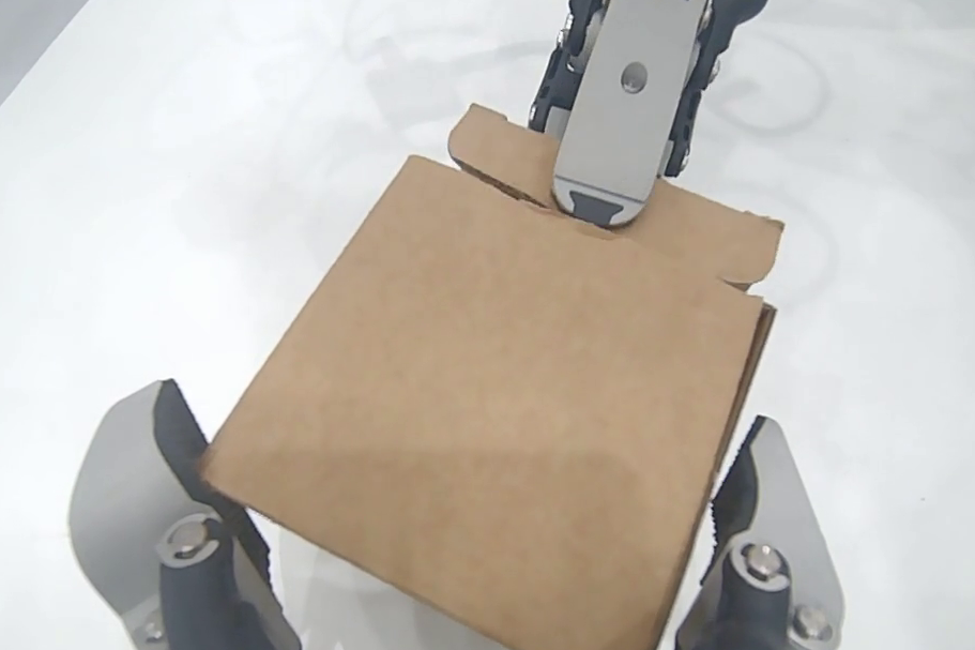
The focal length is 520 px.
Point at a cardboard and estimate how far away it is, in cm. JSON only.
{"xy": [411, 412], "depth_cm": 9.6}
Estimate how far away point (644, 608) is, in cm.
9.4
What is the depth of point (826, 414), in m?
0.178
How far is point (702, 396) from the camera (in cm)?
10.6
